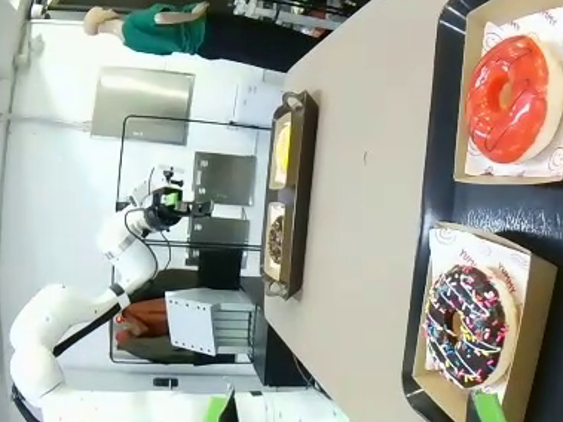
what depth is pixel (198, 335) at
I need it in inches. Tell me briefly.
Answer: The camera sees pixel (198, 335) at a depth of 87.1 in.
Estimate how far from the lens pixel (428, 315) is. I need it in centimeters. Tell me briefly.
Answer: Measured from the camera, pixel (428, 315) is 42.7 cm away.
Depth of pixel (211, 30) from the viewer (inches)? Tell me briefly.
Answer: From the viewpoint of this photo, pixel (211, 30) is 115.8 in away.
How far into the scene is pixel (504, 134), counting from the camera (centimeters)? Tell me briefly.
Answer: The camera is separated from pixel (504, 134) by 35.4 cm.
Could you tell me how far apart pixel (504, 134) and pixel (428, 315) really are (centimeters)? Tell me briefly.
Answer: The estimated distance from pixel (428, 315) to pixel (504, 134) is 16.4 cm.
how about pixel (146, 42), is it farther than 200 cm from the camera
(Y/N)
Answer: Y
